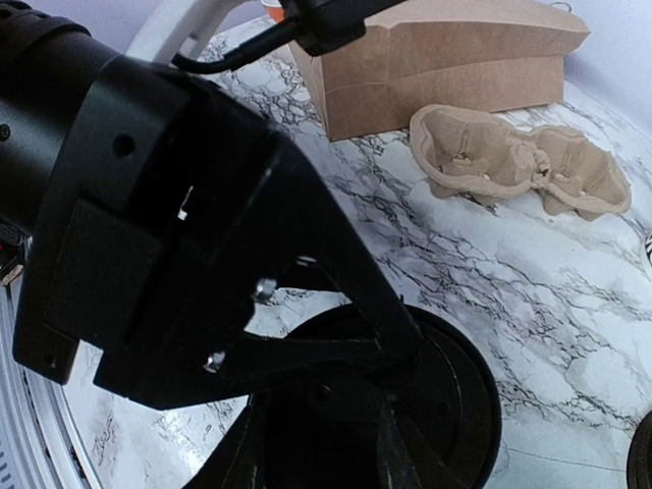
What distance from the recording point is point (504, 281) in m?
0.243

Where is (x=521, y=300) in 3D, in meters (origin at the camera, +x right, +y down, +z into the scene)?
(0.154, 0.044, 0.234)

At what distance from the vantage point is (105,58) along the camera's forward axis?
66 millimetres

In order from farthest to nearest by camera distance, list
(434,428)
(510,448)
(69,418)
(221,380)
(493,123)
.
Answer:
(493,123) → (69,418) → (510,448) → (434,428) → (221,380)

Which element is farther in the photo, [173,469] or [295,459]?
[173,469]

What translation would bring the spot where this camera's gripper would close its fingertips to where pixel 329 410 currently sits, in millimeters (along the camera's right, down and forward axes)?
(3, 2, 10)

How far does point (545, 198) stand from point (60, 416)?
455 millimetres

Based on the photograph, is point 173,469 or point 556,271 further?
point 556,271

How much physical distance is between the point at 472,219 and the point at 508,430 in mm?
170

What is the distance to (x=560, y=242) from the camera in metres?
0.255

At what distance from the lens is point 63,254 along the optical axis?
0.149 feet

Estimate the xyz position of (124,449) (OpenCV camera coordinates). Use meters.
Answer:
(-0.138, 0.149, 0.195)

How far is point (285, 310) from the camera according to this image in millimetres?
248

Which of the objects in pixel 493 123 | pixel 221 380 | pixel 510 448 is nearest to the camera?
pixel 221 380

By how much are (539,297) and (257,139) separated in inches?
10.04

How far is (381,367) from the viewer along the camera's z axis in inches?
4.13

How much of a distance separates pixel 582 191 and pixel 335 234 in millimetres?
345

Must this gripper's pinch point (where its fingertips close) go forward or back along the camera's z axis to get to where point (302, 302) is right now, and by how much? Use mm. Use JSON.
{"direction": "forward", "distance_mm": 157}

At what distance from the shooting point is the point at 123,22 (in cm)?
45.3

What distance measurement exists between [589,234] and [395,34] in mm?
248

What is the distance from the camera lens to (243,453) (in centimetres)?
6.9

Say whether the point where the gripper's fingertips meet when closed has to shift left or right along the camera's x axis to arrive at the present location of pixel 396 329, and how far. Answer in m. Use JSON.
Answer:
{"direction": "right", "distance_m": 0.021}

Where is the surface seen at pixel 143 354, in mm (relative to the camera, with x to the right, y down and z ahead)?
(-35, 22, 62)

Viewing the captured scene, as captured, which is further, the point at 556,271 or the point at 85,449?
the point at 556,271

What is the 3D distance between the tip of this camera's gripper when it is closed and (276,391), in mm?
19

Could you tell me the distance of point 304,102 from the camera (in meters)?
0.386

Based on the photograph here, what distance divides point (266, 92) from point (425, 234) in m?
0.267
